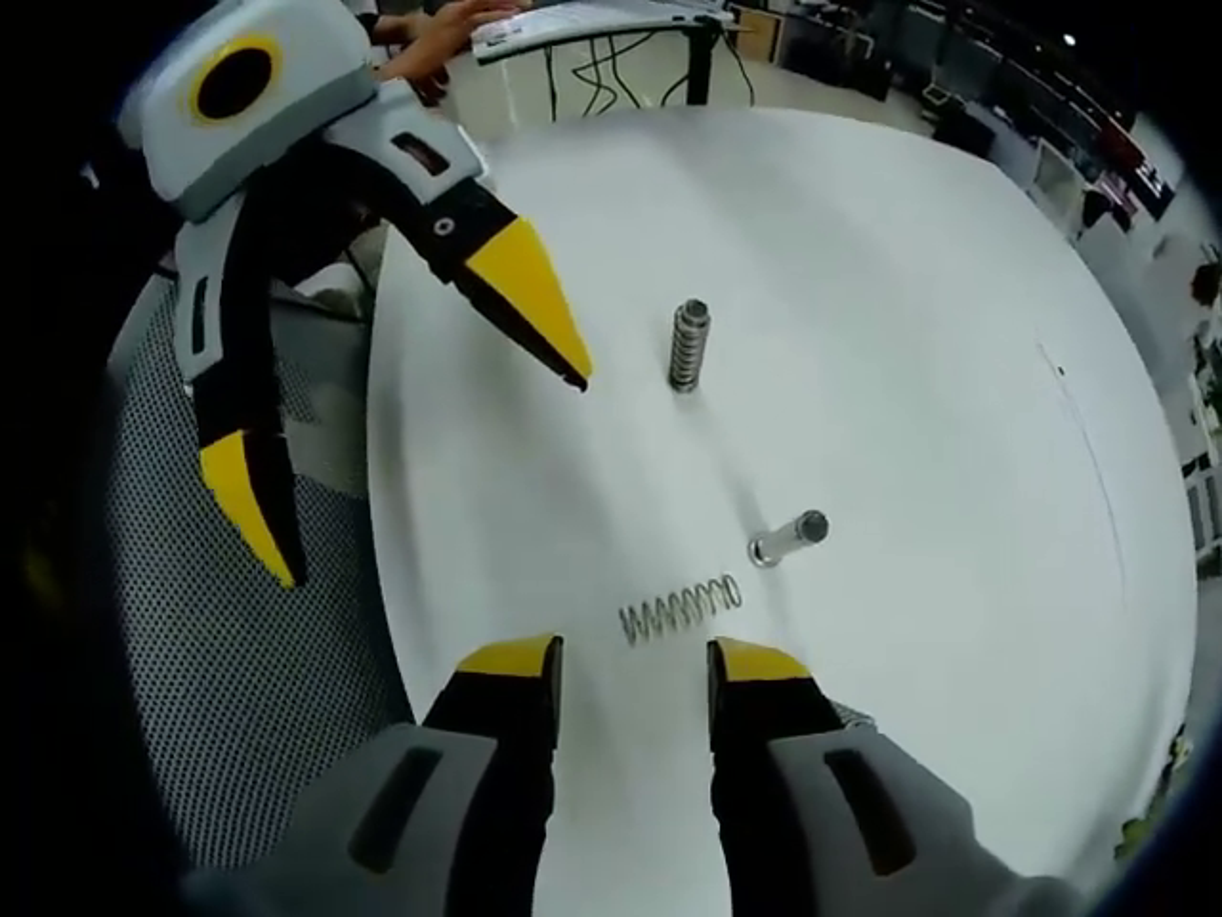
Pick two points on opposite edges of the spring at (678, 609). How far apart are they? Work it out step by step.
Physical size ≈ 5.5 cm
Edge pixels: (622, 628), (739, 590)
Apparent size = √((739 − 622)² + (628 − 590)²) = 123 px
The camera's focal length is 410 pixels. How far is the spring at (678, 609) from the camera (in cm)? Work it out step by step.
Depth = focal length × physical size / apparent size = 410 × 5.5 / 123 = 18.3 cm
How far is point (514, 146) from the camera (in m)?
0.331
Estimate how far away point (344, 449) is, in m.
0.208
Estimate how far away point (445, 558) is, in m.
0.183
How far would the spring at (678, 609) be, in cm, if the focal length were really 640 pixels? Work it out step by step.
Depth = focal length × physical size / apparent size = 640 × 5.5 / 123 = 28.6 cm
